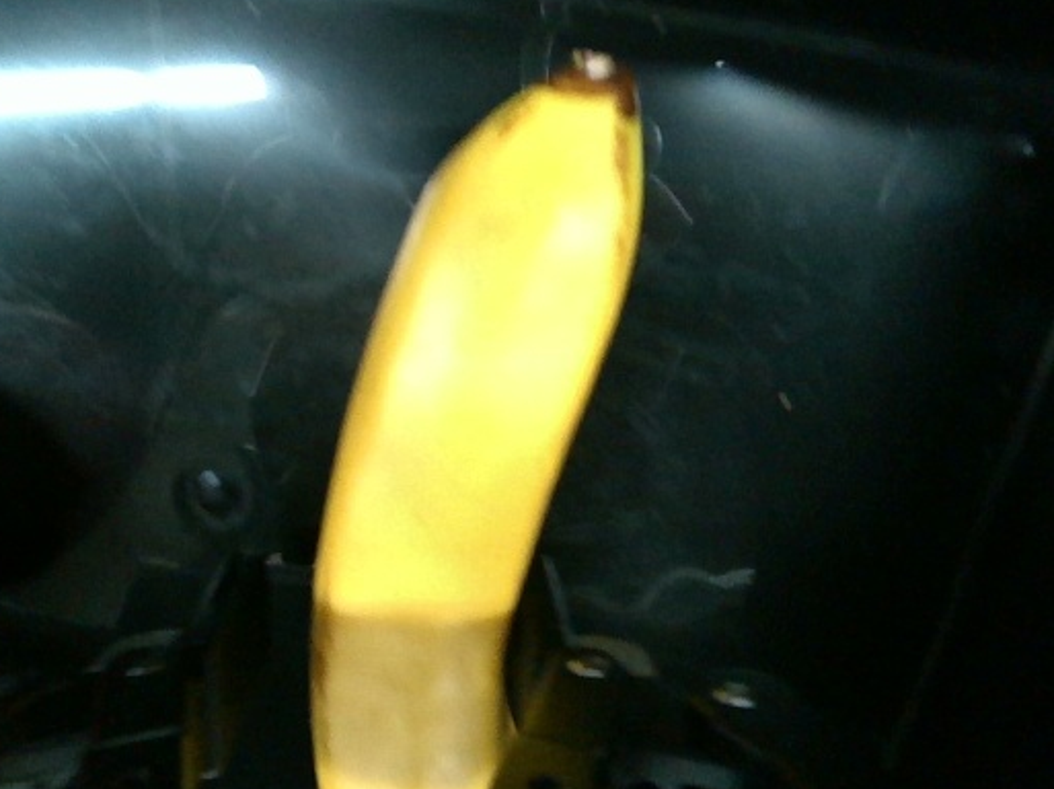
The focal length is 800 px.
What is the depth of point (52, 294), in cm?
16.1
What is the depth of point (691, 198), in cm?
14.3
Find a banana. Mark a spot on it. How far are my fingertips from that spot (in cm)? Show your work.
Where the fingertips would meet: pixel (386, 624), depth: about 16.4 cm
Banana: pixel (500, 309), depth: about 11.1 cm
Forward = object depth - fingertip depth = 11.1 - 16.4 = -5.3 cm
Right of the fingertips: about 1.9 cm
Down from the fingertips: about -6.4 cm
Distance = sqrt(forward^2 + right^2 + down^2) = sqrt((-5.3)^2 + 1.9^2 + (-6.4)^2) = 8.5 cm
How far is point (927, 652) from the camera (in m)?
0.157
